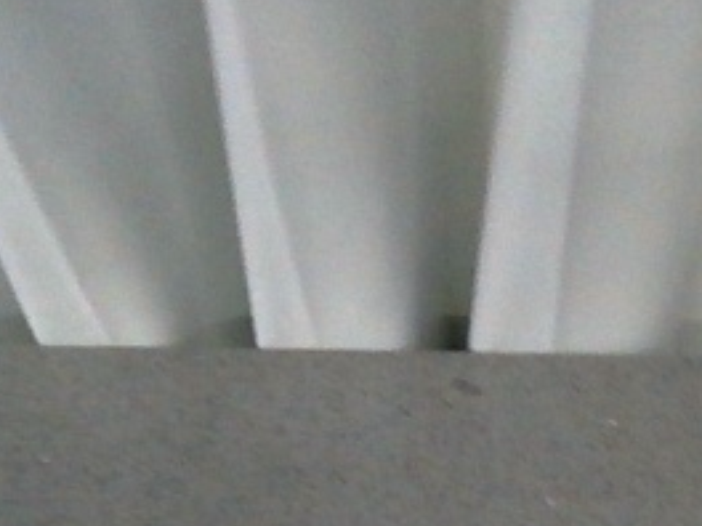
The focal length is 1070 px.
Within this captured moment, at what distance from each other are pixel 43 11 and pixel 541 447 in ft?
1.021

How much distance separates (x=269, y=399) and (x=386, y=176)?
0.150m

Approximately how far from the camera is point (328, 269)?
0.550 m

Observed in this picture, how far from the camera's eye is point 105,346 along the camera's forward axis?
2.060 ft

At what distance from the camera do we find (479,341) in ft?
1.922

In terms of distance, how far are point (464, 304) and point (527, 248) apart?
80 mm

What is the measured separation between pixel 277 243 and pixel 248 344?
137 mm

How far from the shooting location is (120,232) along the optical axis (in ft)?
1.862

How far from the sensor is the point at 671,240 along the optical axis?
0.520 m

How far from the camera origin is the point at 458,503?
1.688ft

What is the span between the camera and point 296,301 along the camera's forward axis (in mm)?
572

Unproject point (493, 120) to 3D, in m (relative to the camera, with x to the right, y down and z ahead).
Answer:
(0.064, -0.063, 0.488)

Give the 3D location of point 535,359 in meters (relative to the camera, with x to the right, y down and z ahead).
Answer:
(0.103, 0.054, 0.588)

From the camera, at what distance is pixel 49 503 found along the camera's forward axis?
0.541m

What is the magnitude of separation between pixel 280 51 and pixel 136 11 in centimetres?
8.0

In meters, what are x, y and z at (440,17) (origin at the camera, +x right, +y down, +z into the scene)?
(0.039, -0.104, 0.473)

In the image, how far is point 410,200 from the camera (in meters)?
0.530
